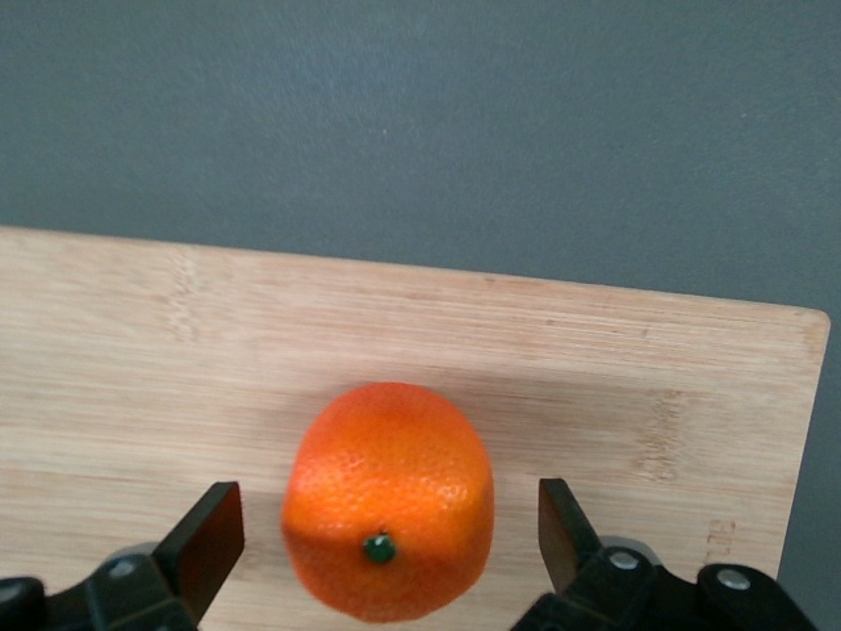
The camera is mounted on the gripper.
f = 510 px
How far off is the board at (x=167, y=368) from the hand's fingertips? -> About 9.9 cm
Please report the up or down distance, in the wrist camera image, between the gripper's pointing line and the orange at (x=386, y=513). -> 1.5 cm up
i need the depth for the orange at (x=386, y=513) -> About 13.2 cm
